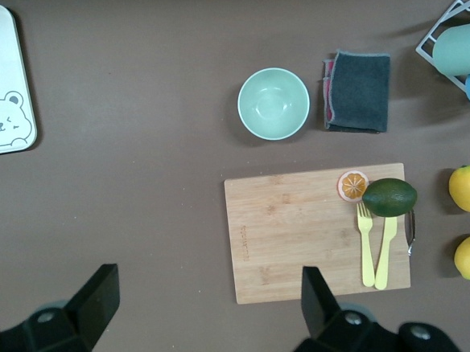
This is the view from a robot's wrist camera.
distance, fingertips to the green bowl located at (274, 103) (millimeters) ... 435
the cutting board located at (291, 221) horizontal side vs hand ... right
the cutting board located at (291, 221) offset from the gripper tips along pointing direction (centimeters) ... 39.9
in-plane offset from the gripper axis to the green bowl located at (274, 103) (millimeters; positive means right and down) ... (87, -116)
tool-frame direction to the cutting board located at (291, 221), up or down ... down
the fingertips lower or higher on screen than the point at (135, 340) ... higher
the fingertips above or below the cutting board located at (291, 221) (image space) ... below
